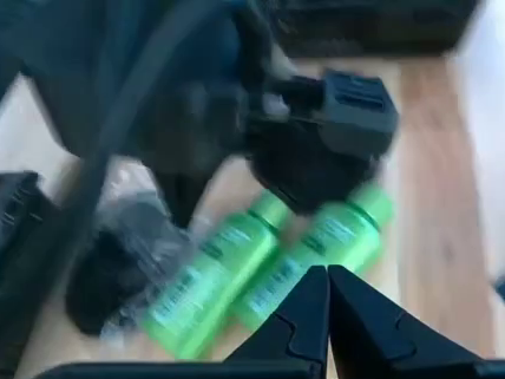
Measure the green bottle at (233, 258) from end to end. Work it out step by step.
True span ≈ 9.7 cm
Opposite edges: (162, 346), (281, 201)
Span in the image = √((281 − 162)² + (346 − 201)²) = 188 px
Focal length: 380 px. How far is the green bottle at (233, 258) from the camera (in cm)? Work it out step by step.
Distance from the camera = focal length × true span / span in the image = 380 × 9.7 / 188 = 19.6 cm
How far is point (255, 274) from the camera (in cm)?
20.3
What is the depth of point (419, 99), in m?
0.257
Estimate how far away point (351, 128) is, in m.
0.152
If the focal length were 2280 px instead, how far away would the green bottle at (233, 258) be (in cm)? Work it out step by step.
Distance from the camera = focal length × true span / span in the image = 2280 × 9.7 / 188 = 117.6 cm
